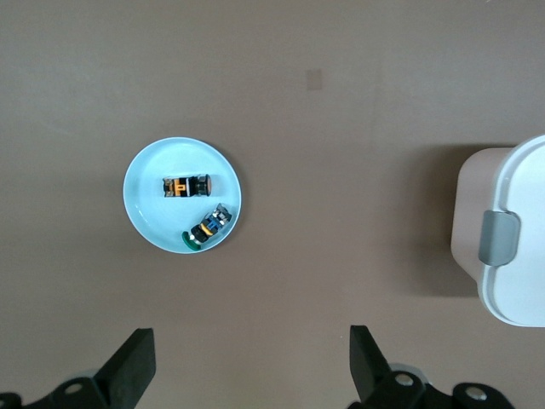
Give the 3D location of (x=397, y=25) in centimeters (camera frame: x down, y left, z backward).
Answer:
(-26.2, -17.6, -47.1)

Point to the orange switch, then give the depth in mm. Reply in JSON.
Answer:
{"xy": [186, 185], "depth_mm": 490}

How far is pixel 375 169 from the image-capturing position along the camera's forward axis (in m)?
0.516

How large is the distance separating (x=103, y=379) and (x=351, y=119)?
46.7 cm

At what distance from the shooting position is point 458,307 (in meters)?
0.563

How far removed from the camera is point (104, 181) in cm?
53.0

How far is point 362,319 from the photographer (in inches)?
22.56

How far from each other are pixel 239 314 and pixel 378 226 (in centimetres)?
28.1

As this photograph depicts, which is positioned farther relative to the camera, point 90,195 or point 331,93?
point 90,195

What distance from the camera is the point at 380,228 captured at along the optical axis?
1.761 ft

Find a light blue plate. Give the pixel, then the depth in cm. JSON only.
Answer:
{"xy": [146, 208], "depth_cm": 53.4}

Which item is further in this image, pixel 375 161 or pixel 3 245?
pixel 3 245

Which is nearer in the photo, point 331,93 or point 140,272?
point 331,93

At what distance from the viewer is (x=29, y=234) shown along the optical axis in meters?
0.552

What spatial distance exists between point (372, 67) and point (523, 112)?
0.783 ft

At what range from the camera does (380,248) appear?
0.544 meters

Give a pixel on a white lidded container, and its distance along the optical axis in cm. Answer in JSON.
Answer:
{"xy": [514, 281], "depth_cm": 38.7}

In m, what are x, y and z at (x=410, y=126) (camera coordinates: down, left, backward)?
(-0.125, -0.207, -0.501)

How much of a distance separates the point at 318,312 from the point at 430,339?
0.206 m

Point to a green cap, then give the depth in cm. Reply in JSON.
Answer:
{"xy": [206, 229], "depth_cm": 50.5}

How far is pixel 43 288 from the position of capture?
57.3 centimetres
